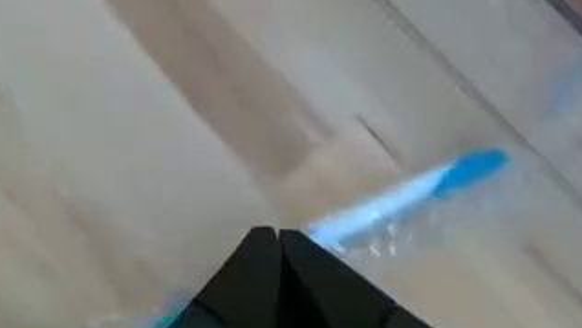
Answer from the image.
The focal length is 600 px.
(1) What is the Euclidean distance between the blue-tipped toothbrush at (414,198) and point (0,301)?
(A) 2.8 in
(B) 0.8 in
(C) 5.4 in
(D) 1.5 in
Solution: C
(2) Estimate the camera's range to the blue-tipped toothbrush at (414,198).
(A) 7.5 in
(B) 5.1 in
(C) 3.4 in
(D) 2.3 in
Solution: A
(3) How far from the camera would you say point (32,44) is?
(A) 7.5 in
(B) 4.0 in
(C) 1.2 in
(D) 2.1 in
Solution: A
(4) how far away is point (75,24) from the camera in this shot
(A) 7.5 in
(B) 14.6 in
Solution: A
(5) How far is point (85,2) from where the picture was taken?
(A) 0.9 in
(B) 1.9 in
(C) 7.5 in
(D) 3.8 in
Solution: C
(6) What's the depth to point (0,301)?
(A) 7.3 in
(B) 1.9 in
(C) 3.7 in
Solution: A
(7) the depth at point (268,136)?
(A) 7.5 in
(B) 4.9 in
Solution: A
